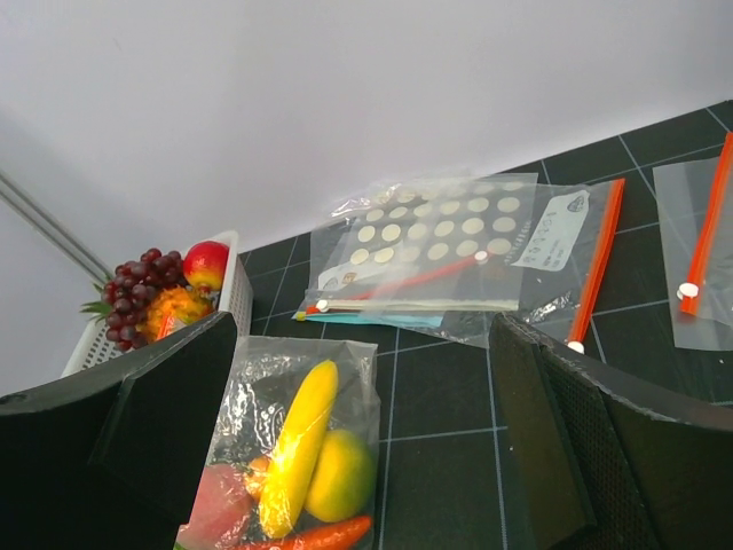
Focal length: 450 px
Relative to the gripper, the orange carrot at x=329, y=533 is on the left.
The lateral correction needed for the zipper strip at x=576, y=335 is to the right.
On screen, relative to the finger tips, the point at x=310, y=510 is lower.
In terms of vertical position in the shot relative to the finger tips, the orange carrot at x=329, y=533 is further down.
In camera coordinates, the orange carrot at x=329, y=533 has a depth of 357 millimetres.
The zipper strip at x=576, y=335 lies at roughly 425 millimetres from the camera.
